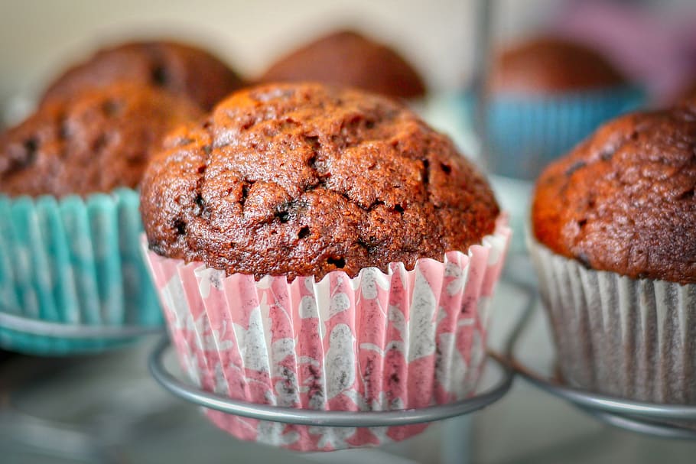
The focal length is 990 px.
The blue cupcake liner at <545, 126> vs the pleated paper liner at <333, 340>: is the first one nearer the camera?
No
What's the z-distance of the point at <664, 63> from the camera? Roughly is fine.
47 centimetres
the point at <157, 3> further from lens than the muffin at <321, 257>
Yes
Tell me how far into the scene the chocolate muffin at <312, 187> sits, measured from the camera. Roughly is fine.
19 centimetres
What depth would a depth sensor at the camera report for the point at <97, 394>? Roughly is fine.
36 centimetres
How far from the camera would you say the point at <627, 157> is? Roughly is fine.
20 centimetres
